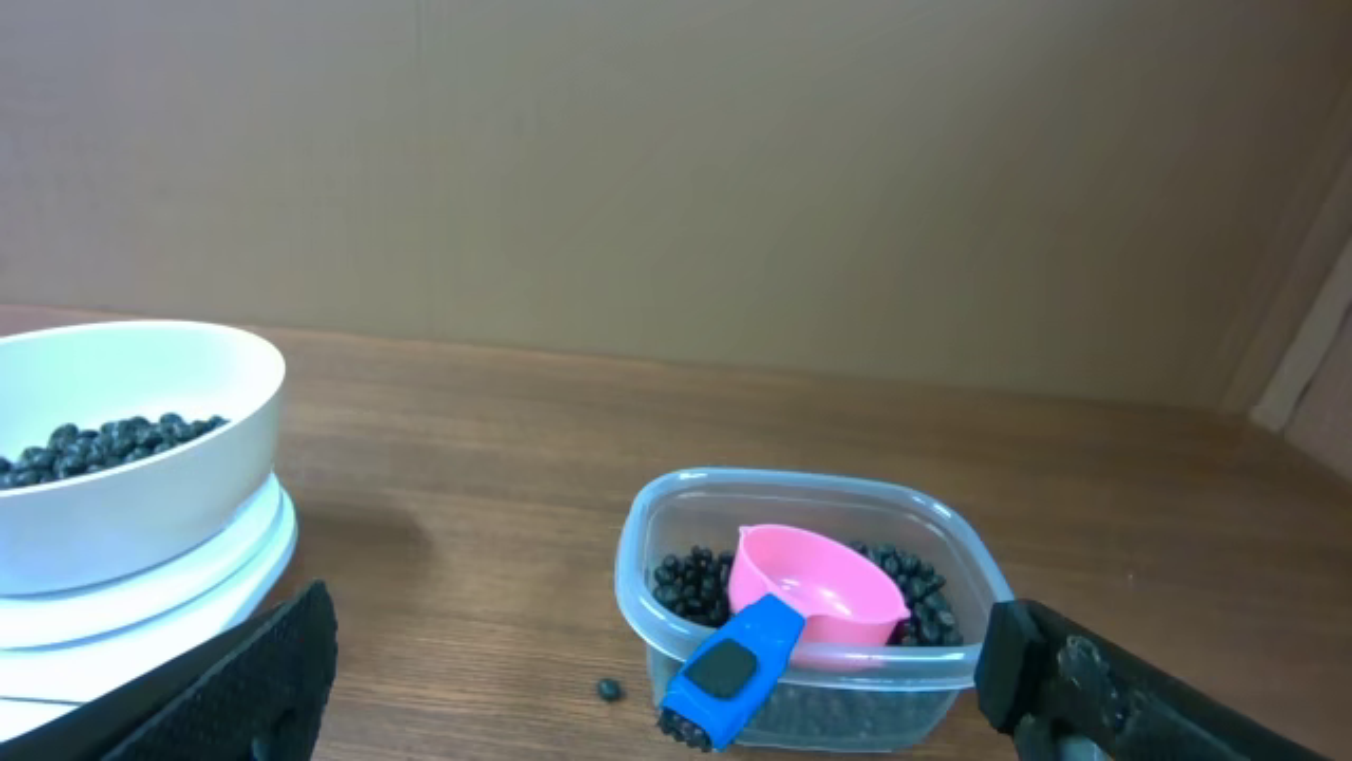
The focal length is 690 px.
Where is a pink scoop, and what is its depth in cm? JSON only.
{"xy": [795, 567], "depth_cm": 32.2}
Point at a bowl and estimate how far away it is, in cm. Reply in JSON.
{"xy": [100, 525], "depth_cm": 25.9}
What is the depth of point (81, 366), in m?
0.360
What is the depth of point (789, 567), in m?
0.321
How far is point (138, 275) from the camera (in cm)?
62.2
